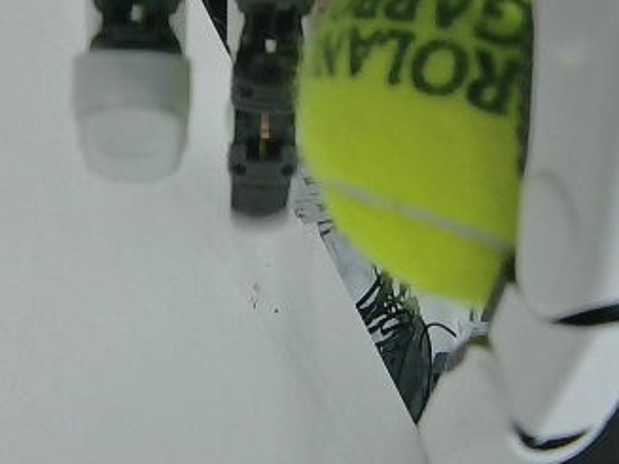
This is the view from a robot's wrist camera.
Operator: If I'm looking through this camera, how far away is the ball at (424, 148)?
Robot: roughly 104 mm
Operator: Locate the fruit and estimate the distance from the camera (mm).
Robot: not found
